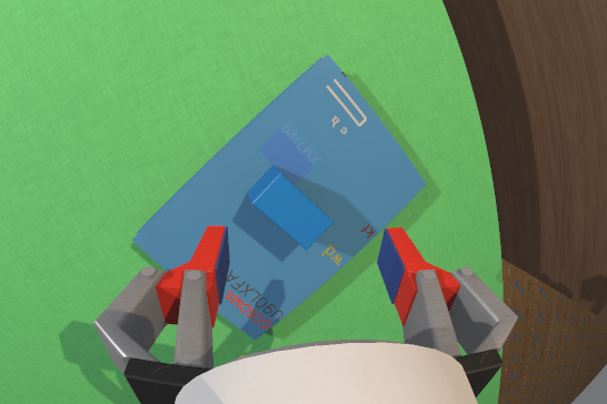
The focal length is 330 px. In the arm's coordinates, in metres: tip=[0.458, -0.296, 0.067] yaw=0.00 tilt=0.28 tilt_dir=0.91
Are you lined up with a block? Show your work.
Block: at (289, 208)
Going straight down, the gripper lands at: (281, 208)
Error right in the picture ≈ 0.004 m
Error up in the picture ≈ 0.000 m
Picture right, in the arm's axes = (cos(yaw), sin(yaw)) = (cos(0.00), sin(0.00)) = (1.000, 0.000)
Picture up, in the arm's axes = (-sin(yaw), cos(yaw)) = (0.000, 1.000)
Move = error right × picture right + error up × picture up = 0.004 × (1.000, 0.000) + 0.000 × (0.000, 1.000) = (0.004, 0.000) m
Goal = tip + move = (0.458, -0.296) + (0.004, 0.000) = (0.462, -0.296) m
Length of the move = √(0.004² + 0.000²) = 0.004 m
Lined up (within 0.02 m)? 0.004 < 0.02, so yes
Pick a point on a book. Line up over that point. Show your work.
Book: at (321, 163)
Going straight down, the gripper lands at: (281, 208)
Error right in the picture ≈ 0.030 m
Error up in the picture ≈ 0.020 m
Picture right, in the arm's axes = (cos(yaw), sin(yaw)) = (cos(0.00), sin(0.00)) = (1.000, 0.000)
Picture up, in the arm's axes = (-sin(yaw), cos(yaw)) = (0.000, 1.000)
Move = error right × picture right + error up × picture up = 0.030 × (1.000, 0.000) + 0.020 × (0.000, 1.000) = (0.030, 0.020) m
Goal = tip + move = (0.458, -0.296) + (0.030, 0.020) = (0.488, -0.276) m
Length of the move = √(0.030² + 0.020²) = 0.036 m
Already lined up (within 0.02 m)? 0.036 ≥ 0.02, so no
